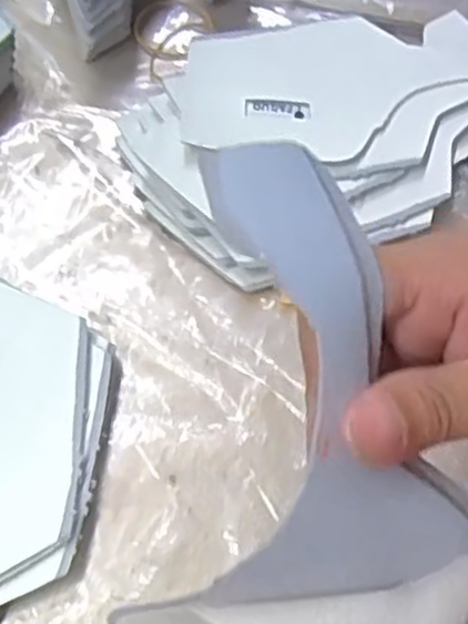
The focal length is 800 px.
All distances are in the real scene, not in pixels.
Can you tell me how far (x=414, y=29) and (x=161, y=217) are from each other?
205 millimetres

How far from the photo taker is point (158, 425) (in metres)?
0.373

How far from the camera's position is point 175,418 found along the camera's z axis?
0.375 metres

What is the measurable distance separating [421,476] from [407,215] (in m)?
0.217

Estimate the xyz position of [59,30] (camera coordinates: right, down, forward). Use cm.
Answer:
(-10.7, -17.2, 48.6)

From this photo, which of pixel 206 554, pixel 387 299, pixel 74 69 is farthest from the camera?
pixel 74 69

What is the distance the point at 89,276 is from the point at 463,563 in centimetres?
24.4

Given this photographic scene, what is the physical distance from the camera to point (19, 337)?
369 millimetres

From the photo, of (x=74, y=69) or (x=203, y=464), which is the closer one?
(x=203, y=464)

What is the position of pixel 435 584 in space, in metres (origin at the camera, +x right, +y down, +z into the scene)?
(0.055, 0.075, 0.224)

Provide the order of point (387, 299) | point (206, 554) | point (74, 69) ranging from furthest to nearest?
point (74, 69) → point (206, 554) → point (387, 299)

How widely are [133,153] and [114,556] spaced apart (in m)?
0.209

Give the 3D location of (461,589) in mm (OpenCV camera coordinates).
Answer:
(63, 77, 225)

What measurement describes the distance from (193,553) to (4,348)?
125 mm

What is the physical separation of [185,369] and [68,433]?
0.065 m

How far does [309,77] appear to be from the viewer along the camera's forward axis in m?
0.440

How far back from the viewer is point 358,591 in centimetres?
22.0

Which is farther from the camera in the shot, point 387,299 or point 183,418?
point 183,418

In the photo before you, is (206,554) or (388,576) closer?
(388,576)

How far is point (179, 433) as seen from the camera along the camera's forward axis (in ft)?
1.217

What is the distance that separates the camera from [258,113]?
43.2 cm

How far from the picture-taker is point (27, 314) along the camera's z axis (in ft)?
1.225

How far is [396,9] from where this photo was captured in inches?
19.48
